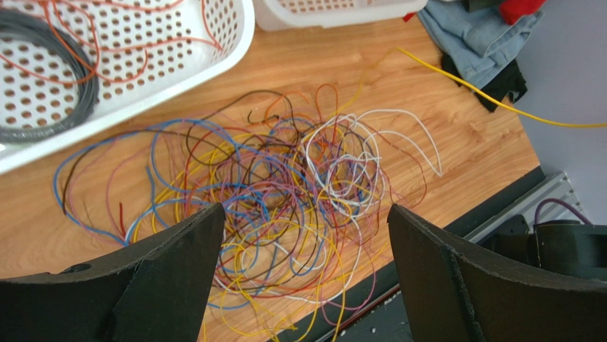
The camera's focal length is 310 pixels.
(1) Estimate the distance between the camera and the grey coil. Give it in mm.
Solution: Approx. 275 mm
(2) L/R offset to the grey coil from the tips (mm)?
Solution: Left by 256 mm
